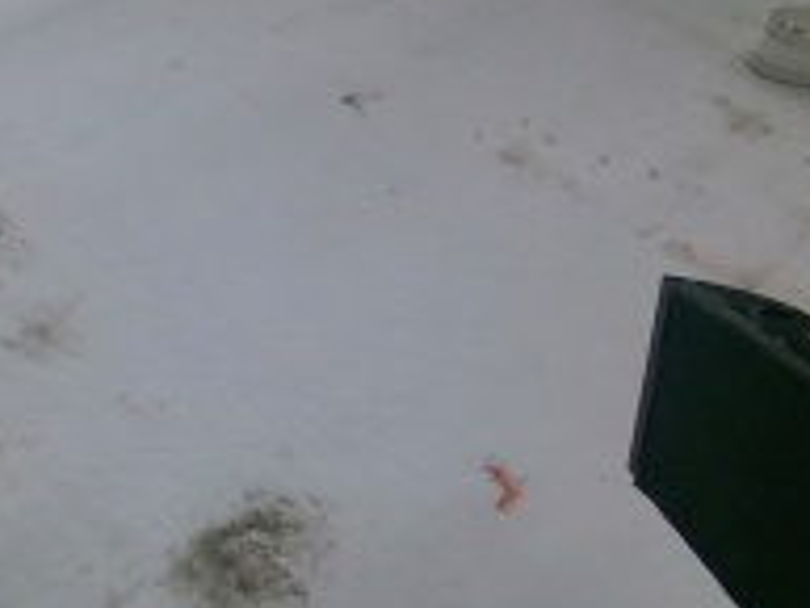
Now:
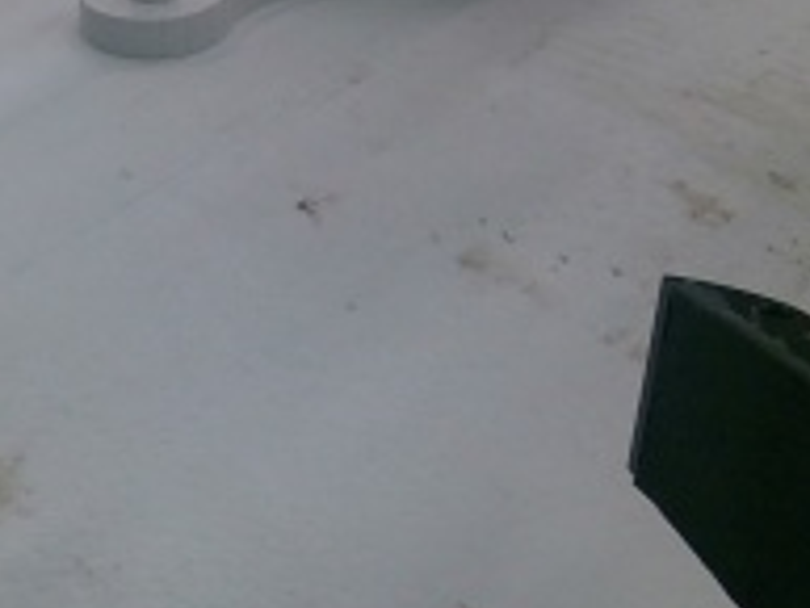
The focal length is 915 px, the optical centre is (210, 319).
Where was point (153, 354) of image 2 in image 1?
[199, 224]
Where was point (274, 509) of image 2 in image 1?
[312, 363]
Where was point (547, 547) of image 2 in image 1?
[573, 410]
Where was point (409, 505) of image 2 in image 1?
[441, 367]
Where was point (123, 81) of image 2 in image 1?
out of view
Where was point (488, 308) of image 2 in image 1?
[527, 199]
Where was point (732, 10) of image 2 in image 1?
out of view
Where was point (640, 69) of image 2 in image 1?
out of view
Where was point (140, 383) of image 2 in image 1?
[186, 248]
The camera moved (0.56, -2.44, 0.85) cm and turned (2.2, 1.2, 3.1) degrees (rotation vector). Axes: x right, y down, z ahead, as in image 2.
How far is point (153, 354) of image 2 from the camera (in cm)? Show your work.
Match in image 1: (199, 224)
Lens distortion: small
Without the rotation = (199, 224) rotated by (-2.2, -1.2, -3.1) degrees = (176, 261)
Shift in y = 261 − 354 = -93 px
Pixels from centre = 261 − 319 = -58 px
Depth = (focal length × move down − pixels from centre × move ahead) / shift = (915 × (-2.44) − (-58) × 0.85) / (-93) = (-2232.6 − (-49.3)) / (-93) = -2183.3 / (-93) = 23.5 cm
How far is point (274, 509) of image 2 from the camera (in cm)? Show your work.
Match in image 1: (312, 363)
Lens distortion: small
Without the rotation = (312, 363) rotated by (-2.2, -1.2, -3.1) degrees = (296, 393)
Shift in y = 393 − 509 = -116 px
Pixels from centre = 393 − 319 = 74 px
Depth = (focal length × move down − pixels from centre × move ahead) / shift = (915 × (-2.44) − 74 × 0.85) / (-116) = (-2232.6 − 62.9) / (-116) = -2295.5 / (-116) = 19.8 cm
